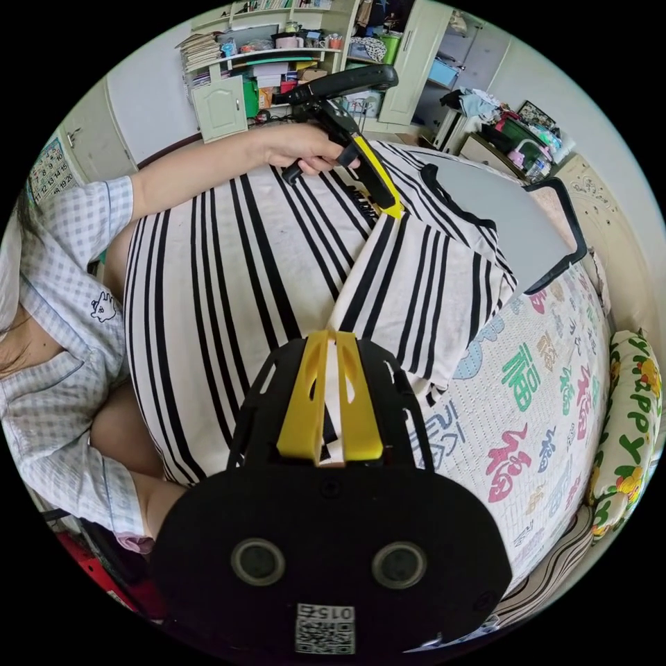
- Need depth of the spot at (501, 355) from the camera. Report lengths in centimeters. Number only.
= 23.3
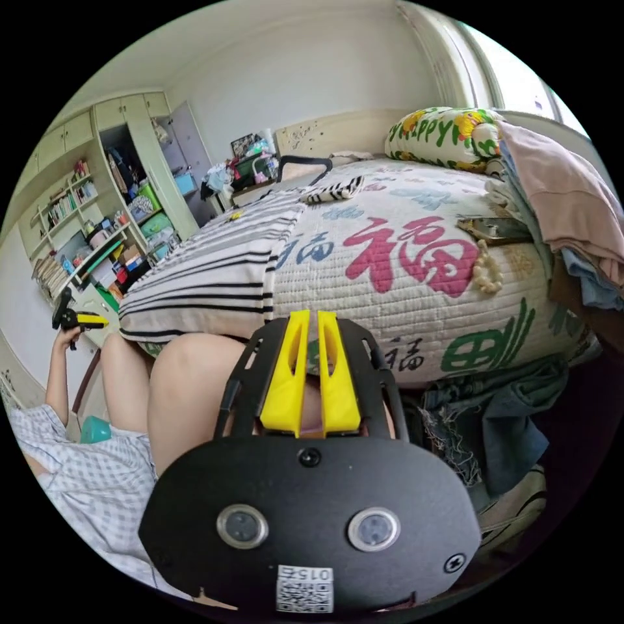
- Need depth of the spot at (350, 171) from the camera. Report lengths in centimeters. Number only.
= 89.8
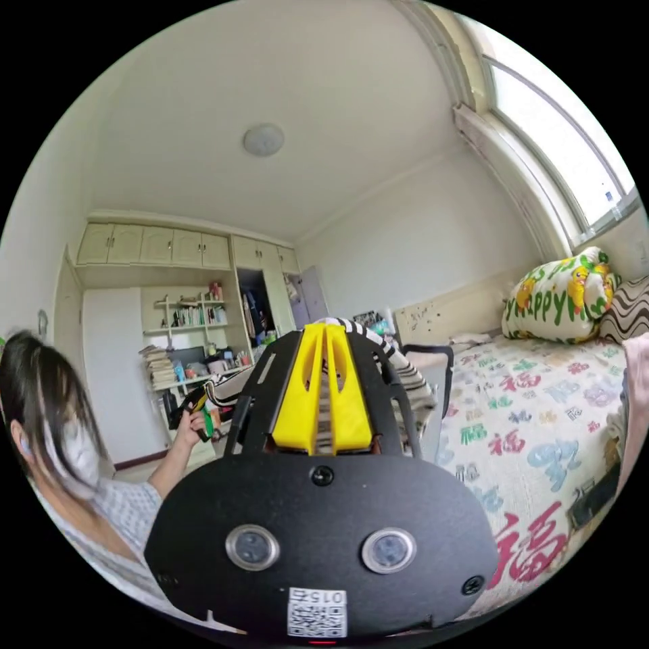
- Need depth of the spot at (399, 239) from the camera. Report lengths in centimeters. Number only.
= 235.7
